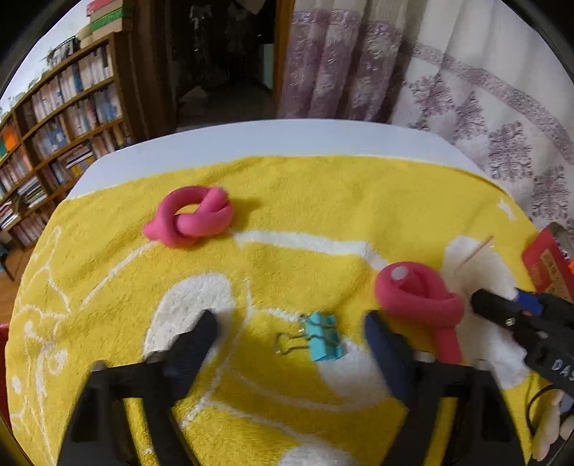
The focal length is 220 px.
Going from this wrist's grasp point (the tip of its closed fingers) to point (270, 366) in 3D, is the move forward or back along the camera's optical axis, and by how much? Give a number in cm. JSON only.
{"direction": "back", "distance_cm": 2.6}

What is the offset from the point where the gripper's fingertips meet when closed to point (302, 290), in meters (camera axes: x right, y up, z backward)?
(0.008, 0.011, -0.003)

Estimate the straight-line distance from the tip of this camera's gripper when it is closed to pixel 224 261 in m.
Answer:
0.054

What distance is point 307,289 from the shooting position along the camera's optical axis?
5.27 inches

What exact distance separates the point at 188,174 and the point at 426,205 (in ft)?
0.840

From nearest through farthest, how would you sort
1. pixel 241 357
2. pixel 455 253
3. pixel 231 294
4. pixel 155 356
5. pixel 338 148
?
pixel 155 356
pixel 241 357
pixel 231 294
pixel 455 253
pixel 338 148

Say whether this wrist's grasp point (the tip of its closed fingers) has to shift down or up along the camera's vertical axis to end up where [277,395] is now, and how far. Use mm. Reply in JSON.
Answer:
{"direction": "down", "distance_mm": 38}

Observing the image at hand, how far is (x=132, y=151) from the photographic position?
272 millimetres

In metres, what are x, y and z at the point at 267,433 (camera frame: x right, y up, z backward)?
(-0.011, -0.090, -0.081)

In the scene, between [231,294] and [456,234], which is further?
[456,234]

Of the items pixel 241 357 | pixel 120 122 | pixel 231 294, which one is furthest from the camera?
pixel 120 122

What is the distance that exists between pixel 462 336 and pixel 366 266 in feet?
0.302

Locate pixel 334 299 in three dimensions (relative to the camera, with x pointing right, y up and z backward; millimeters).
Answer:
(27, -29, -130)

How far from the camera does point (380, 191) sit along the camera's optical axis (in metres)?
0.205

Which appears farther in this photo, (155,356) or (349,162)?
(349,162)

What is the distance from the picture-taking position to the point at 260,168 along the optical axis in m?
0.217

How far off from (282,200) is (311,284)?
8.4 cm

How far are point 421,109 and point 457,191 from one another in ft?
1.329

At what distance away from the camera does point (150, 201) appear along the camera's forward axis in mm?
179

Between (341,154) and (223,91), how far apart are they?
351.5 cm

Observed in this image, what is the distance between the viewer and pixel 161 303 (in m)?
0.120

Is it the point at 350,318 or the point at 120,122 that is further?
the point at 120,122

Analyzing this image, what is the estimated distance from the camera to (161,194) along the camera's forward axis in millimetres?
186

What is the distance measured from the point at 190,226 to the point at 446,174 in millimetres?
333

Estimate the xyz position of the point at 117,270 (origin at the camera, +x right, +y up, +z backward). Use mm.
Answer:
(-133, -14, -132)

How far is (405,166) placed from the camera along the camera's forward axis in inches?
9.71

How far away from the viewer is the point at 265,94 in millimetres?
2538
